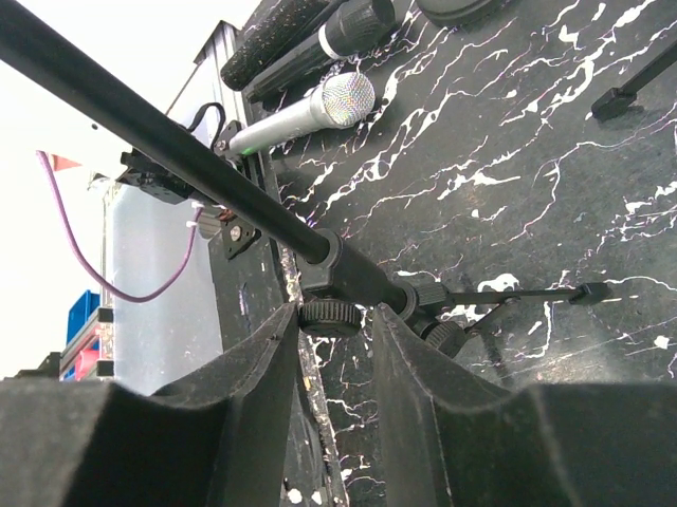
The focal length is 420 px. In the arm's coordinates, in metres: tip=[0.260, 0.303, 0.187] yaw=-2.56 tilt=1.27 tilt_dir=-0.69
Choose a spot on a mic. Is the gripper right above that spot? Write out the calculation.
Mic: at (342, 100)
Where the gripper would land: (334, 312)
Error right in the image ≈ -0.115 m
Error up in the image ≈ 0.218 m
Image right, in the arm's axes = (cos(yaw), sin(yaw)) = (cos(-2.56), sin(-2.56)) = (-0.836, -0.549)
Image up, in the arm's axes = (-sin(yaw), cos(yaw)) = (0.549, -0.836)
Move = error right × image right + error up × image up = -0.115 × (-0.836, -0.549) + 0.218 × (0.549, -0.836) = (0.216, -0.119) m
New position = tip + move = (0.260, 0.303) + (0.216, -0.119) = (0.476, 0.184) m
Length of the move = √(0.216² + (-0.119)²) = 0.247 m
Lined up (within 0.02 m)? 0.247 ≥ 0.02, so no
